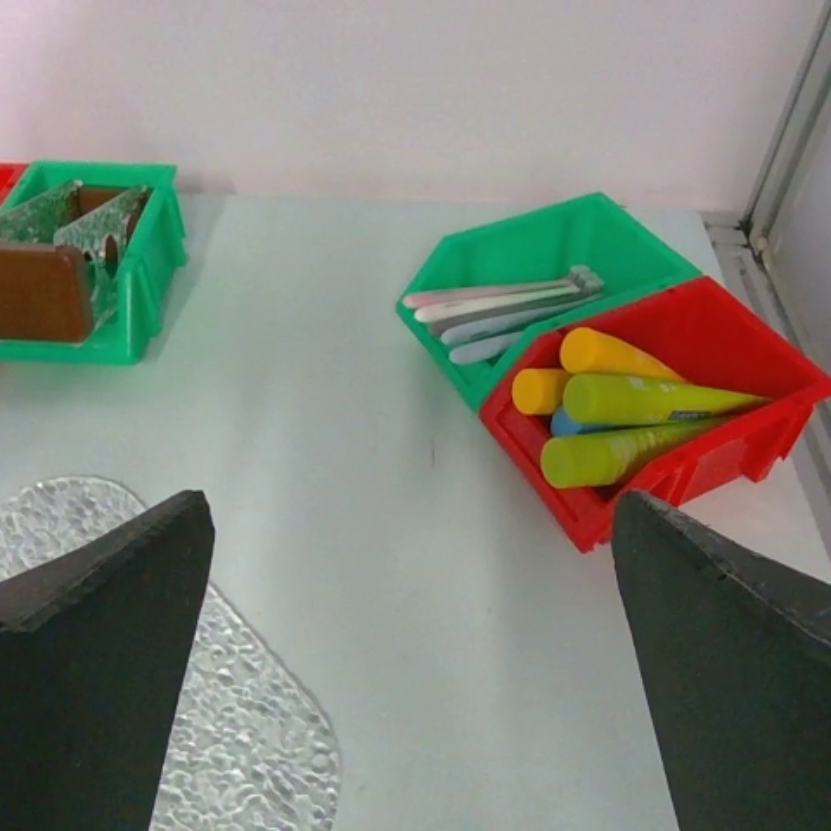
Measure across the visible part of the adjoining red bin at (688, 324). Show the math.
Real size ≈ 18.5 cm
Edge pixels: (515, 463), (794, 348)
Size in pixels = √((794 − 515)² + (463 − 348)²) = 302 px
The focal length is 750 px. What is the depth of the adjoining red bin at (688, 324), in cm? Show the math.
Depth = focal length × real size / size in pixels = 750 × 18.5 / 302 = 45.9 cm
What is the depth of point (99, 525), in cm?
46.2
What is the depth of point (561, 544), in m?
0.46
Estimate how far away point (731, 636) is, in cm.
9.5
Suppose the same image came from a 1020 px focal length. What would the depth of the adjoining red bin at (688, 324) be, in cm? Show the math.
Depth = focal length × real size / size in pixels = 1020 × 18.5 / 302 = 62.5 cm
